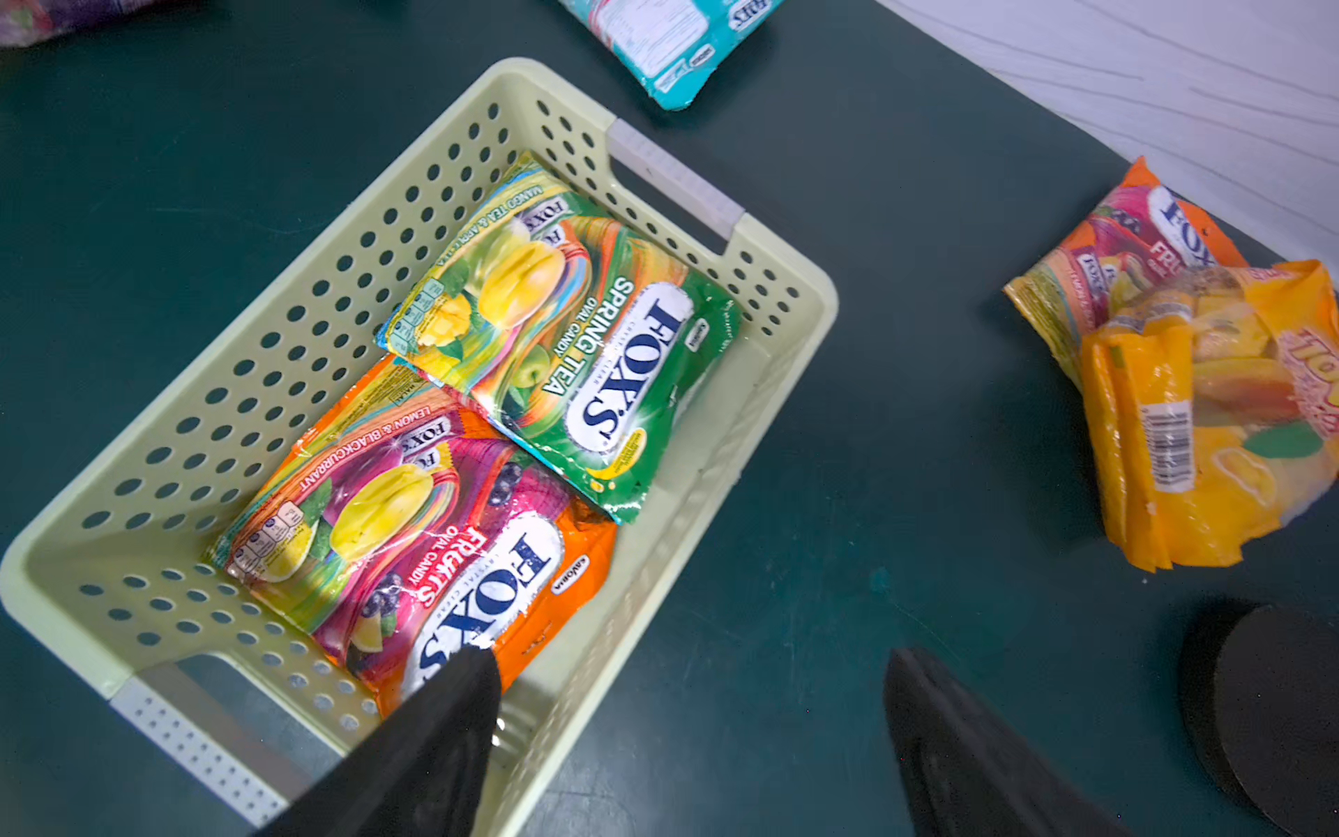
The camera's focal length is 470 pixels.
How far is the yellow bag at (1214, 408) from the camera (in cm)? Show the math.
Real span: about 16.8 cm
Edge pixels: (1205, 269), (1225, 566)
Span in pixels = sqrt((1225 - 1205)^2 + (566 - 269)^2) = 298 px
Distance from the camera = focal length * real span / span in pixels = 470 * 16.8 / 298 = 26.5 cm
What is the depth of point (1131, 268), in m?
0.327
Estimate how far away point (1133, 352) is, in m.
0.266
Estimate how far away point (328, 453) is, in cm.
25.1
